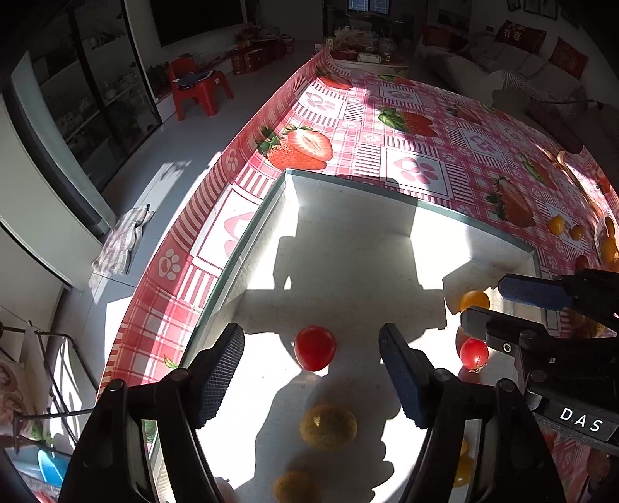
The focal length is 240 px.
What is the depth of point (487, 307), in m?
0.123
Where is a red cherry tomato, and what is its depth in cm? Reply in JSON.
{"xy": [314, 343], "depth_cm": 11.4}
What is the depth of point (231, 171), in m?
0.167
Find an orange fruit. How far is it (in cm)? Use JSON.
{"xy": [476, 297], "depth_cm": 12.7}
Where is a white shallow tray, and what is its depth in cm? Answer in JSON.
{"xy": [347, 257], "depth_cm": 15.7}
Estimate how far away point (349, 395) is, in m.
0.115
